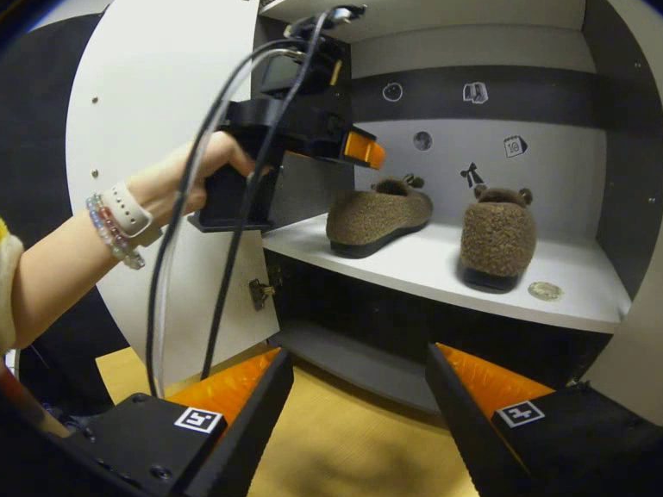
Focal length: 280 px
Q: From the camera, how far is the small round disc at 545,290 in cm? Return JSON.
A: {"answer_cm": 19.8}
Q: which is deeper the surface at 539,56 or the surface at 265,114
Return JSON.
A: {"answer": "surface at 539,56"}
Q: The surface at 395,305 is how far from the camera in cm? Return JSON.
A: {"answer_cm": 52.9}
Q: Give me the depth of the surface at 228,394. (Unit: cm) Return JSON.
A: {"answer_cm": 9.6}
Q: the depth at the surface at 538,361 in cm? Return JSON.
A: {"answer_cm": 30.3}
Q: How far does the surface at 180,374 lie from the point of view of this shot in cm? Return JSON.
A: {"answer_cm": 33.1}
